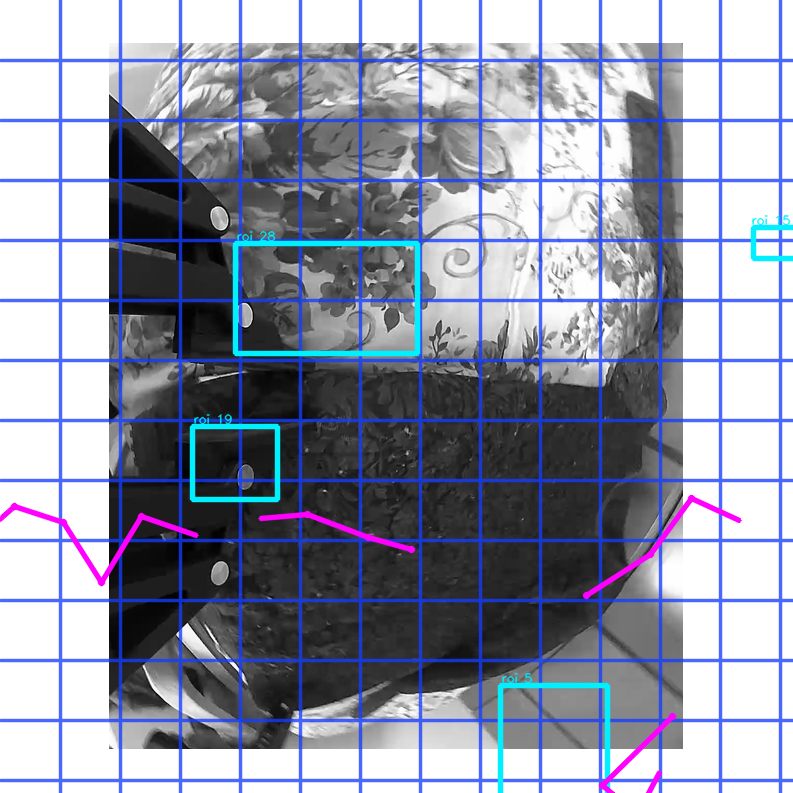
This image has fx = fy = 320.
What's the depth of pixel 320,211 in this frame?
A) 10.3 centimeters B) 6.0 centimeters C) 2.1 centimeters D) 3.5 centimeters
A) 10.3 centimeters
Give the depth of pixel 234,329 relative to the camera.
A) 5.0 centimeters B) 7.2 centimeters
B) 7.2 centimeters
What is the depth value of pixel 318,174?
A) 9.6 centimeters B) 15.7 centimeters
A) 9.6 centimeters
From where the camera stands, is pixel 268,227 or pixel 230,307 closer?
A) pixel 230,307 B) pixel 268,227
A) pixel 230,307
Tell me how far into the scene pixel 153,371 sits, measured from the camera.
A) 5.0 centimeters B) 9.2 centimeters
B) 9.2 centimeters
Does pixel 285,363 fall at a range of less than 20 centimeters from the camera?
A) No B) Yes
B) Yes
